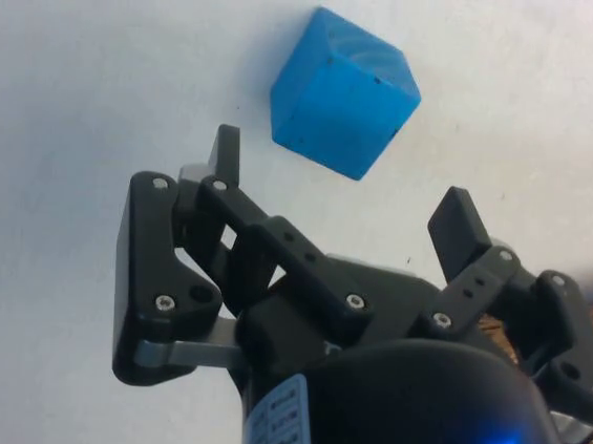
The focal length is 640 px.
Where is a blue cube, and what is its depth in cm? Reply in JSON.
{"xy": [345, 91], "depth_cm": 27.3}
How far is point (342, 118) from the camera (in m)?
0.28
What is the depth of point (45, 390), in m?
0.49
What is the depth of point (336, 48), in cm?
26.6
